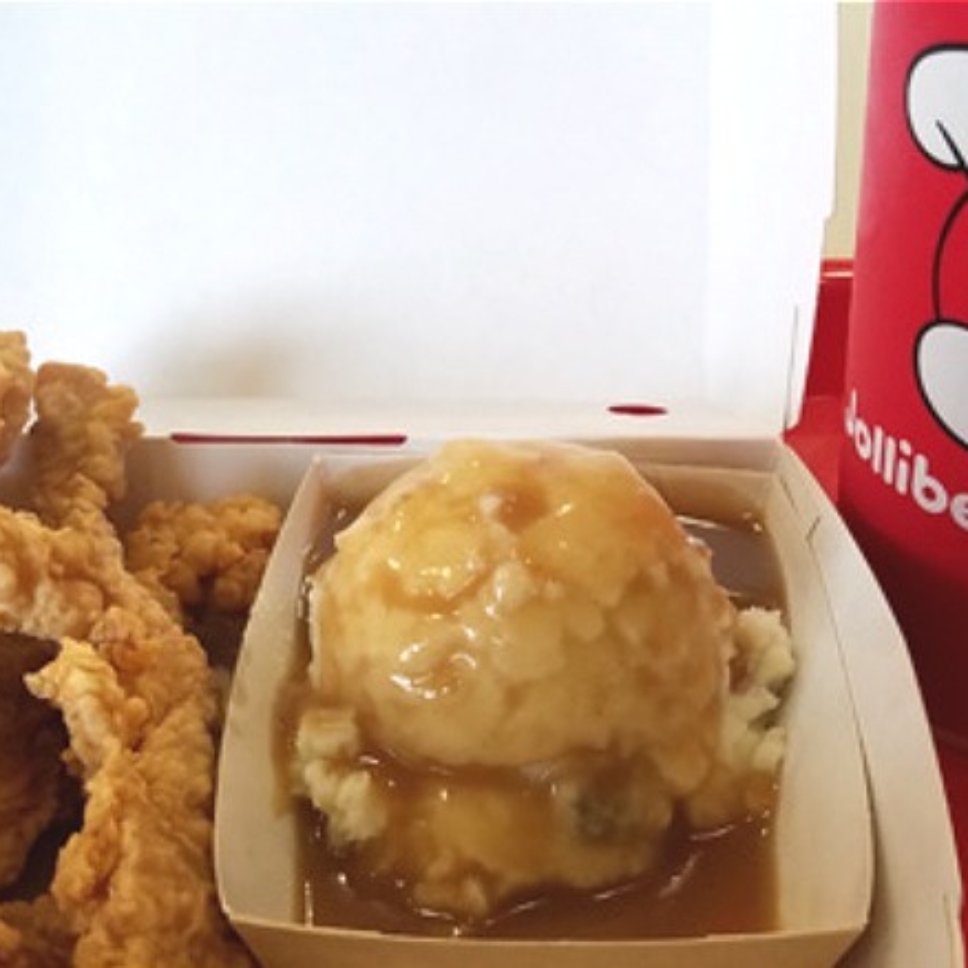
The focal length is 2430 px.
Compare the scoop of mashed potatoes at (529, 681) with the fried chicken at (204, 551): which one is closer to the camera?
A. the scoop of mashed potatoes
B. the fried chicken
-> A
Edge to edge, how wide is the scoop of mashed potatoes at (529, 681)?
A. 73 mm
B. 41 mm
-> A
